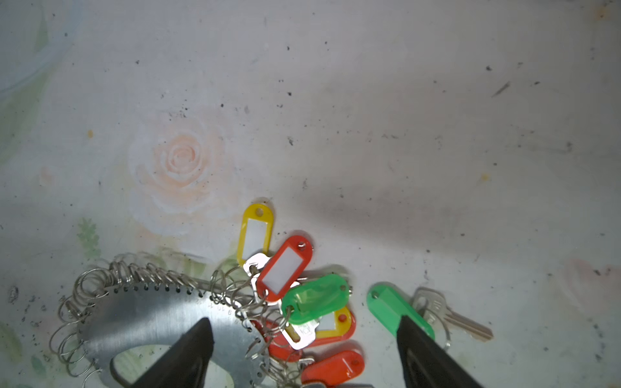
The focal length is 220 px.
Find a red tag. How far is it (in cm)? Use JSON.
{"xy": [285, 265], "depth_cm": 15.7}
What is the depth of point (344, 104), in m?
0.148
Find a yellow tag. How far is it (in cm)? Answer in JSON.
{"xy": [257, 222], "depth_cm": 16.2}
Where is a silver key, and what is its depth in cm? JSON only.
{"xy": [436, 306], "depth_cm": 14.6}
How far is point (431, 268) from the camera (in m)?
0.146
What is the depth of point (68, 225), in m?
0.192
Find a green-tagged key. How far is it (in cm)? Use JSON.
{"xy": [389, 307], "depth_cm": 14.7}
